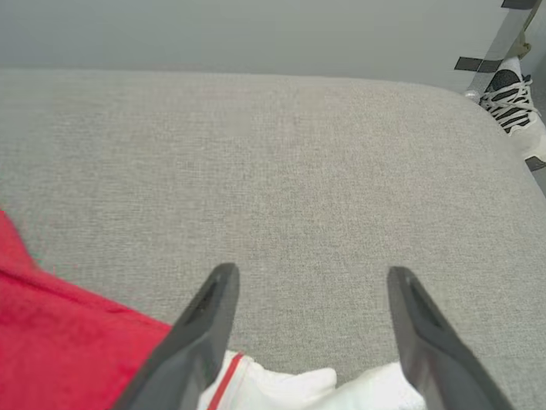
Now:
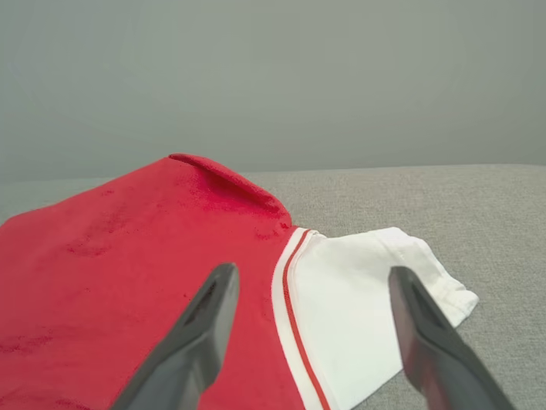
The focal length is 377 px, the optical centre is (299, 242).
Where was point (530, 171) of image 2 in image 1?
[418, 96]
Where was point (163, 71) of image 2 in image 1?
out of view
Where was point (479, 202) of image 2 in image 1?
[352, 140]
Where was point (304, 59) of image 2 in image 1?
out of view
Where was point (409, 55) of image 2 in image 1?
out of view
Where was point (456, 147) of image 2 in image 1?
[357, 49]
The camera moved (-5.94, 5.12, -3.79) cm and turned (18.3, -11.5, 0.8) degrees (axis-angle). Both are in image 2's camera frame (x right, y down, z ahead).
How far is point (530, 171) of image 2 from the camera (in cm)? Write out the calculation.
Match in image 1: (418, 96)
Lens distortion: small
Without the rotation = (418, 96) rotated by (-18.3, 11.5, -0.8) degrees = (495, 215)
Disparity in y = 215 − 171 = 44 px
Pixels from centre = 215 − 242 = -27 px
Depth = (focal length × move down − pixels from centre × move ahead) ÷ disparity = (377 × 5.12 − (-27) × (-3.79)) ÷ 44 = (1930.24 − 102.33) ÷ 44 = 1827.91 ÷ 44 = 41.5 cm
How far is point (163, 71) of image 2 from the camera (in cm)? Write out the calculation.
Match in image 1: out of view, so can't triangulate
Depth by eye ≈ 55.6 cm
